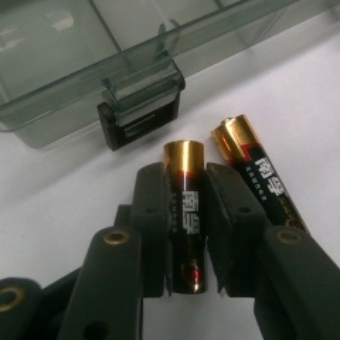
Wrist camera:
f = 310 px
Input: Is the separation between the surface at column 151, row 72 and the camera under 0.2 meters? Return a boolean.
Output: True
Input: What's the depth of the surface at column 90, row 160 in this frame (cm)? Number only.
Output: 11.0
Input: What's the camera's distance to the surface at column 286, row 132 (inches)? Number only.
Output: 5.1
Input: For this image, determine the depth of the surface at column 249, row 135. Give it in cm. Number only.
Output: 11.1
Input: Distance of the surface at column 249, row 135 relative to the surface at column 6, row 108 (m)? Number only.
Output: 0.078
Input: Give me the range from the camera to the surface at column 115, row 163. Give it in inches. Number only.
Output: 4.4
